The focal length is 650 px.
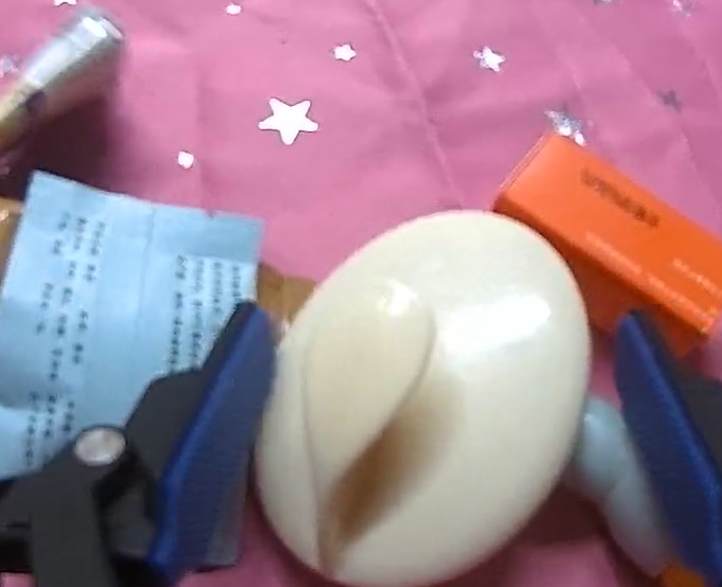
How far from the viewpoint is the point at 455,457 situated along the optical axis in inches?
3.88

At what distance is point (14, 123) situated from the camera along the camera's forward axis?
131mm

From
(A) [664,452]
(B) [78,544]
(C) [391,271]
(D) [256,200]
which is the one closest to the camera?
(B) [78,544]

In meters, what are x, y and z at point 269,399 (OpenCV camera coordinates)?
(-0.016, 0.019, 0.113)

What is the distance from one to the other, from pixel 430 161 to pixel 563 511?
92 mm

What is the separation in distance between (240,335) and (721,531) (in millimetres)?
77

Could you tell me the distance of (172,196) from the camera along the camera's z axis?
0.158 meters

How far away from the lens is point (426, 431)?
10.0 cm

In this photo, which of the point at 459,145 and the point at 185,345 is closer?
the point at 185,345

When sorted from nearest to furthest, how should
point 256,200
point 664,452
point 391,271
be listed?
1. point 664,452
2. point 391,271
3. point 256,200

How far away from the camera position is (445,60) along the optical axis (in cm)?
18.1

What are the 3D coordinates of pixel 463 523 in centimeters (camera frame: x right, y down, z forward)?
(1.5, 3.7, 9.8)

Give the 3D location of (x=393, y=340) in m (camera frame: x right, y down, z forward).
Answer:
(0.005, 0.007, 0.098)

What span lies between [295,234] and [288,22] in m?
0.075

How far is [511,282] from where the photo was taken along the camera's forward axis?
11.0 cm

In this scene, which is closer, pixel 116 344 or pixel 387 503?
pixel 387 503

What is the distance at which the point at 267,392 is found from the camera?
0.113 m

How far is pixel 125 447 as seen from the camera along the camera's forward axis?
0.262 ft

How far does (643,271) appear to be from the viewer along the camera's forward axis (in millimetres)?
125

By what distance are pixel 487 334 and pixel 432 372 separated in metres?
0.011

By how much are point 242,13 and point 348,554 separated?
6.25 inches

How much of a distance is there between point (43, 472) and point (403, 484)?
5.3 centimetres

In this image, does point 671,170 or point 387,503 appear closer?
point 387,503
